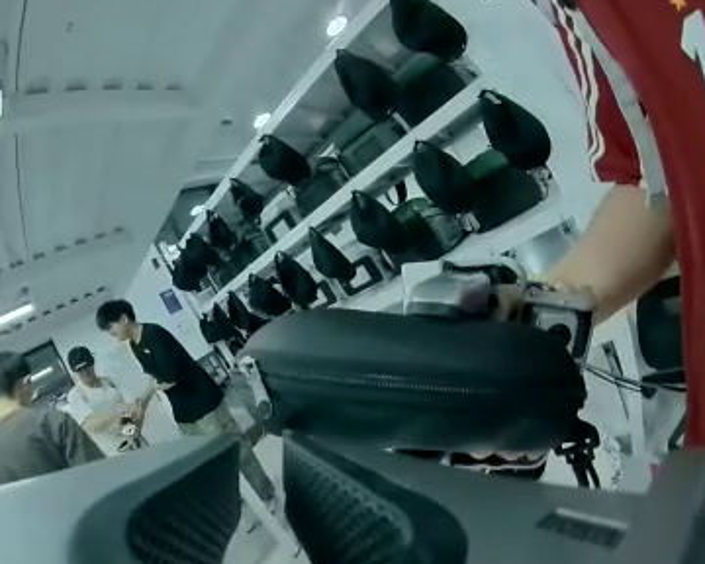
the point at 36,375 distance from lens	2.51 metres
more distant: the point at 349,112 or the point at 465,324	the point at 349,112
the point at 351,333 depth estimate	0.11 metres
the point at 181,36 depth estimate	1.30 metres
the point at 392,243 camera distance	1.07 metres
